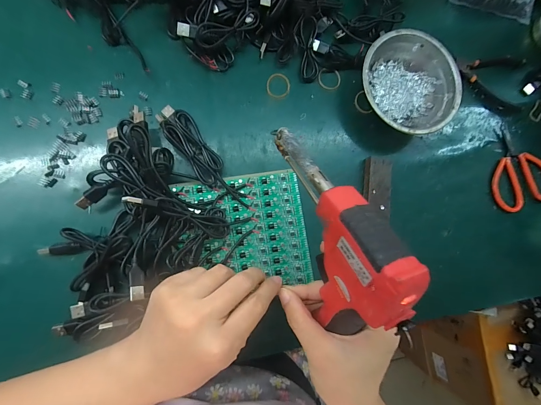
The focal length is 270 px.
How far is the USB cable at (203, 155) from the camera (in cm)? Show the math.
Opposite edges: (169, 105), (237, 201)
Real span ≈ 13.3 cm
Span in the image = √((237 − 169)² + (201 − 105)²) = 118 px
Depth = focal length × real span / span in the image = 270 × 13.3 / 118 = 30.4 cm
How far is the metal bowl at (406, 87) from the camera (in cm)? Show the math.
Opposite edges: (410, 28), (410, 134)
Real span ≈ 13.4 cm
Span in the image = 134 − 28 = 106 px
Depth = focal length × real span / span in the image = 270 × 13.4 / 106 = 34.1 cm
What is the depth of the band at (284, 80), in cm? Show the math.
Opposite edges: (278, 73), (278, 99)
Real span ≈ 3.2 cm
Span in the image = 99 − 73 = 26 px
Depth = focal length × real span / span in the image = 270 × 3.2 / 26 = 33.2 cm
